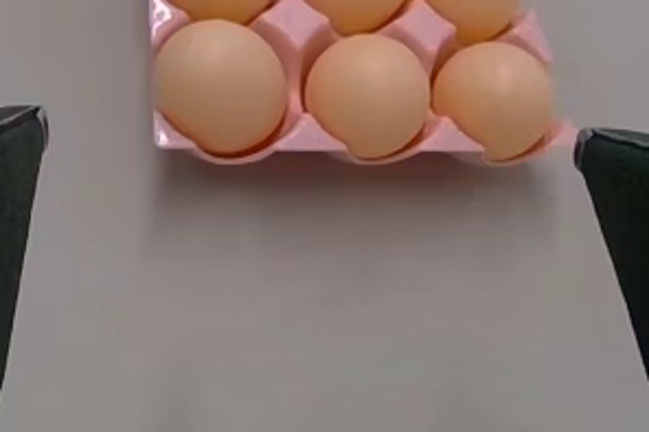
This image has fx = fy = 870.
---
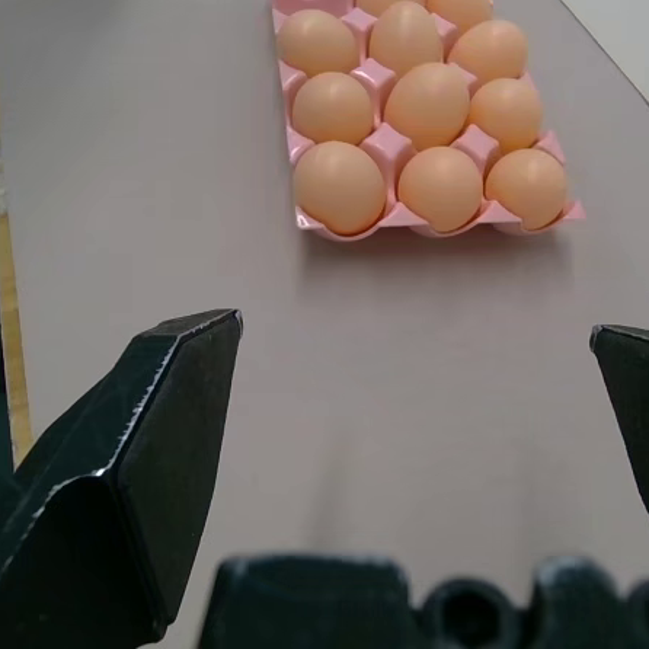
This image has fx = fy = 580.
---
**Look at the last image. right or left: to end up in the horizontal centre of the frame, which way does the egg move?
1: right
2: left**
2

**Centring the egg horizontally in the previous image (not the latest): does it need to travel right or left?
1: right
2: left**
1

